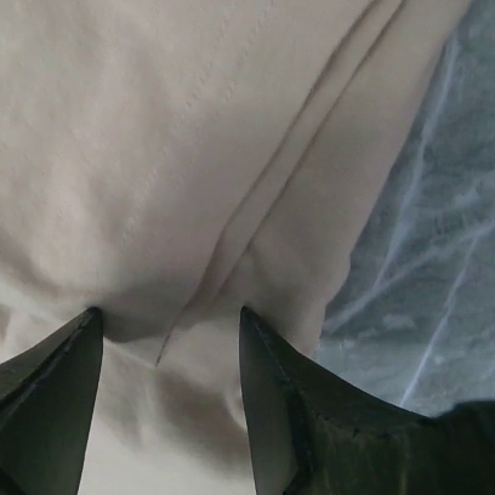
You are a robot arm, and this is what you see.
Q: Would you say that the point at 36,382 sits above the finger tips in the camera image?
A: No.
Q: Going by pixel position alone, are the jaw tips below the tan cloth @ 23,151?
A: Yes.
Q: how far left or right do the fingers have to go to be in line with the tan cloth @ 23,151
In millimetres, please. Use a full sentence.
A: For the fingers to line up with the tan cloth @ 23,151, the hand should shift 40 millimetres to the left.
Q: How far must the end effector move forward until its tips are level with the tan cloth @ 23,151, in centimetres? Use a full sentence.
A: Counting only the direction the gripper points, the tan cloth @ 23,151 is ahead of the jaw tips by 2.6 centimetres.
